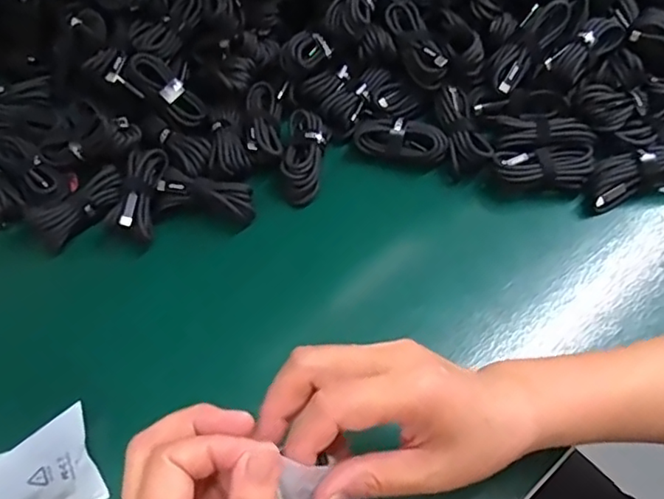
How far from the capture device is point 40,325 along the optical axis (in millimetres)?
414

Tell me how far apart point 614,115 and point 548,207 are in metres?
0.088

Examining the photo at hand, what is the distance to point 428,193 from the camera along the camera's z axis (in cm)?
47.6

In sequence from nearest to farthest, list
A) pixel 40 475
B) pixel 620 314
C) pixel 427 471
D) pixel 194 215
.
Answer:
pixel 427 471 < pixel 40 475 < pixel 620 314 < pixel 194 215

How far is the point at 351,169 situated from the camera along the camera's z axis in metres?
0.481

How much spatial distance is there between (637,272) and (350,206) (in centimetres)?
22.6

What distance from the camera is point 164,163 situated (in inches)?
18.08

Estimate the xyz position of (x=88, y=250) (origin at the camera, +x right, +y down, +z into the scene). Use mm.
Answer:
(-188, 1, 439)

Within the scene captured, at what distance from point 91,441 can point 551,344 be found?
33.0 centimetres

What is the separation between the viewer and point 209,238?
0.463 meters

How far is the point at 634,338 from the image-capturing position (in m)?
0.407

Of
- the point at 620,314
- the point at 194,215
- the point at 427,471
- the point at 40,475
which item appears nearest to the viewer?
the point at 427,471

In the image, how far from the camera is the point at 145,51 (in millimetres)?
464

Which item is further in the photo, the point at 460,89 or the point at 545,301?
the point at 460,89

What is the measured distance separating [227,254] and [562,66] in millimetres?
311

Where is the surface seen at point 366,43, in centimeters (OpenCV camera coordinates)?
(2.9, -17.2, 47.8)

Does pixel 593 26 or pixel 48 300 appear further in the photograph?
pixel 593 26

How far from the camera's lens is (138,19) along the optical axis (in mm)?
487

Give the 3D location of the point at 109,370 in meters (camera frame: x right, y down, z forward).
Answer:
(-0.165, 0.089, 0.422)

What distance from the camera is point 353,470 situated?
0.827 ft

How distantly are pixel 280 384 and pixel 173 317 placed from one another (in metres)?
0.219

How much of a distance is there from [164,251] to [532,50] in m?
0.336

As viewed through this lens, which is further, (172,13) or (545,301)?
(172,13)
